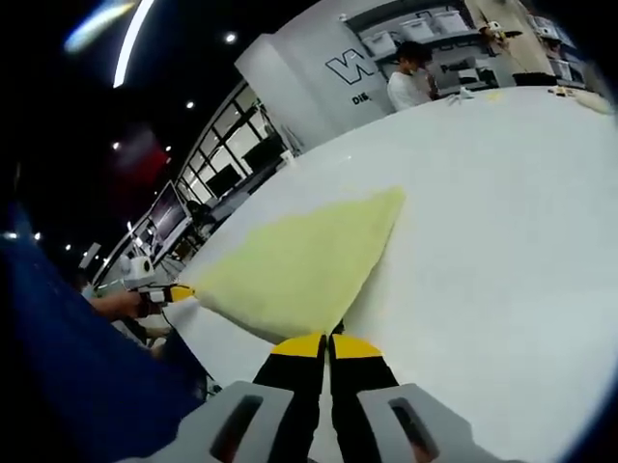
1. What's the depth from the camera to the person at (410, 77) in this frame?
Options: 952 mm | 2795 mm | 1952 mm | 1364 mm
952 mm
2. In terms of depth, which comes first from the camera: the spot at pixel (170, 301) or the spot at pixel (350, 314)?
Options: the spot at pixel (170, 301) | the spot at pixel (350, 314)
the spot at pixel (350, 314)
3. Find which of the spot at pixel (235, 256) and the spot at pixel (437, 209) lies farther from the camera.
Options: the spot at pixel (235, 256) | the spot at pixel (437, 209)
the spot at pixel (235, 256)
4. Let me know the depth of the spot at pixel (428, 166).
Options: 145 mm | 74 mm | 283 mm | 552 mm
283 mm
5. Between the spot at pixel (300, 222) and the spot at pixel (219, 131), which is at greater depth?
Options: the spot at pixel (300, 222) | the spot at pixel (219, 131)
the spot at pixel (219, 131)
